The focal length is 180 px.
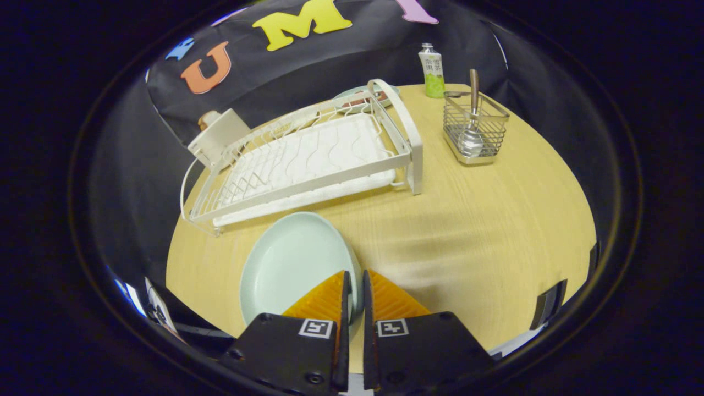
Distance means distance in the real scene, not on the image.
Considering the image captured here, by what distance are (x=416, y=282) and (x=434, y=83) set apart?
51.5cm

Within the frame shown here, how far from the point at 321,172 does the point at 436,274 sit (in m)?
0.25

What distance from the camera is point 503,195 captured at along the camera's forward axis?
0.19 meters

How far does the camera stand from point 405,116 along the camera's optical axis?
0.16 metres

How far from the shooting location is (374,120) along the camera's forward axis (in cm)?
35.5

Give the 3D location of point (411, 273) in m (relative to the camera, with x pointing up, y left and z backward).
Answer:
(-0.088, -0.059, -0.171)

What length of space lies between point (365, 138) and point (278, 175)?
190 millimetres

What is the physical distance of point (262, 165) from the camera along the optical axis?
1.192 ft

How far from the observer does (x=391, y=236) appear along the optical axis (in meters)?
0.20

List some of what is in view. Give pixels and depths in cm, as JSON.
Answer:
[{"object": "wooden table", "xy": [484, 236], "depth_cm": 17.0}, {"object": "white dish rack", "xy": [308, 159], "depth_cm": 32.7}, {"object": "pale mint plate", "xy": [291, 264], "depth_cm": 19.8}, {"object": "white box", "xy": [217, 135], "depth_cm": 36.4}, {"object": "metal spoon", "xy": [472, 129], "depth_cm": 21.7}]

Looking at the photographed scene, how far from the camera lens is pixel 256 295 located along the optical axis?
18.0 cm

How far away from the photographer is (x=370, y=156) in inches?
11.31

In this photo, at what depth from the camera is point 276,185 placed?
30.4 cm

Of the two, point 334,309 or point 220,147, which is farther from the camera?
point 220,147

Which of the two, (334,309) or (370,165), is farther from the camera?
(370,165)

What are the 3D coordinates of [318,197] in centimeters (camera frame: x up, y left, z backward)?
(0.8, 5.4, -24.5)

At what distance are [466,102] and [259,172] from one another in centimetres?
60.3

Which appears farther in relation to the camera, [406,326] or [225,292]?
[225,292]
